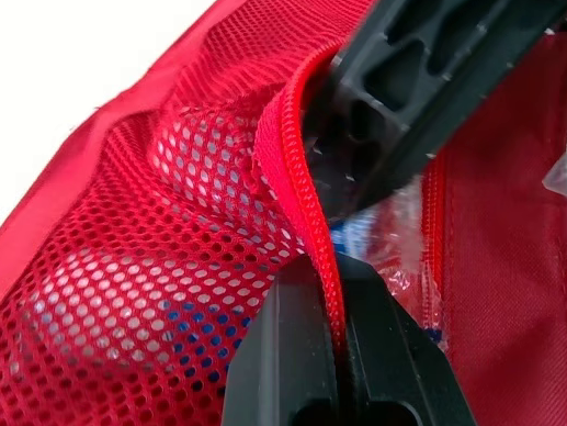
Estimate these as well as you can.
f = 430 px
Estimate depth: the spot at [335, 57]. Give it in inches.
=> 3.4in
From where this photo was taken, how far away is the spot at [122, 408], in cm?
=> 8.7cm
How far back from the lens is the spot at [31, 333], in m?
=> 0.098m
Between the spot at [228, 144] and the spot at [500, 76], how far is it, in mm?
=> 69mm
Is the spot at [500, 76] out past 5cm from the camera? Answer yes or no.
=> yes
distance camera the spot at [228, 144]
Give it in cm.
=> 12.1cm
